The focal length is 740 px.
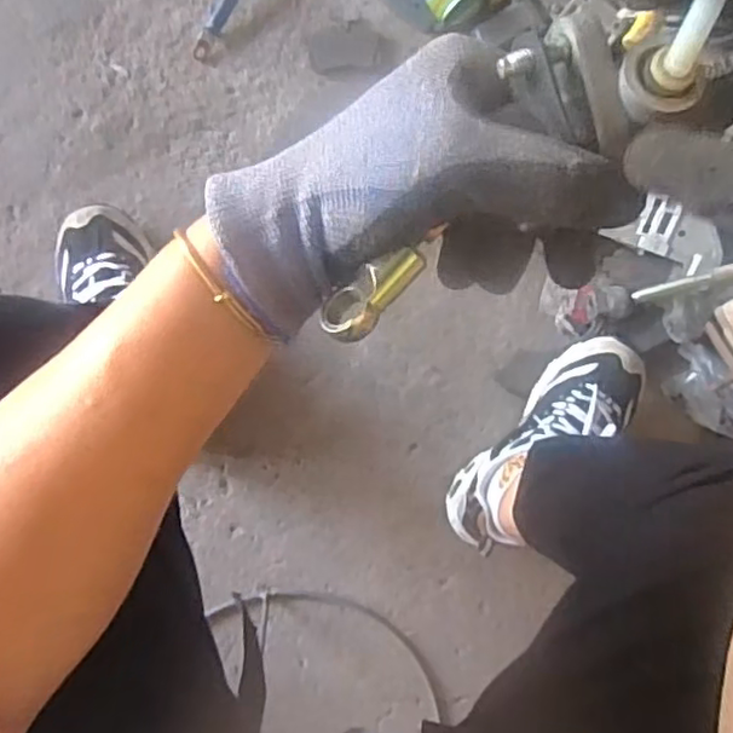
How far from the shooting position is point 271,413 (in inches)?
32.43

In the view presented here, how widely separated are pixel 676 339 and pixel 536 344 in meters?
0.152

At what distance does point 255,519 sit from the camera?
32.61 inches

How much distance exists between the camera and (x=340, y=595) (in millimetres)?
845

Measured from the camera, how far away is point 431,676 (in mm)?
857

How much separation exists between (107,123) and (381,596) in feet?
1.948

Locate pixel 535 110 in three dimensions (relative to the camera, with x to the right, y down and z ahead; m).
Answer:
(0.053, -0.081, 0.226)

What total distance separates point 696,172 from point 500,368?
2.077ft

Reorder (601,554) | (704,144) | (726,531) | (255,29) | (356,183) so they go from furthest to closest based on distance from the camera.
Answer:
(255,29) → (601,554) → (726,531) → (356,183) → (704,144)

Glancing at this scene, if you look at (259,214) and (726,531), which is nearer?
(259,214)

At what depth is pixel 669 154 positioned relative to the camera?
19.8 cm

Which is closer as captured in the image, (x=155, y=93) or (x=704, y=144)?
(x=704, y=144)

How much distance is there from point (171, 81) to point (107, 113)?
7.5 cm

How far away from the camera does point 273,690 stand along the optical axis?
0.849 m

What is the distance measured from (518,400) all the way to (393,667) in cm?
32.4

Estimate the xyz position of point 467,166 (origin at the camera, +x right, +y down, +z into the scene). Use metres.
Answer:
(0.029, -0.058, 0.207)

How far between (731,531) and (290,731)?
2.065 ft

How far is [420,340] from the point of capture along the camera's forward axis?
81.9 centimetres

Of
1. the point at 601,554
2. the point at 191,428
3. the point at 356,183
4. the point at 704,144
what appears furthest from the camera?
the point at 601,554

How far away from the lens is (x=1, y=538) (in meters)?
0.236

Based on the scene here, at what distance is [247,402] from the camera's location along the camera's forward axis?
2.705ft

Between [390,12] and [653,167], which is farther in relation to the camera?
[390,12]

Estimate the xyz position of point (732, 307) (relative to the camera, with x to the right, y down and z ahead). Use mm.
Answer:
(374, -62, 750)
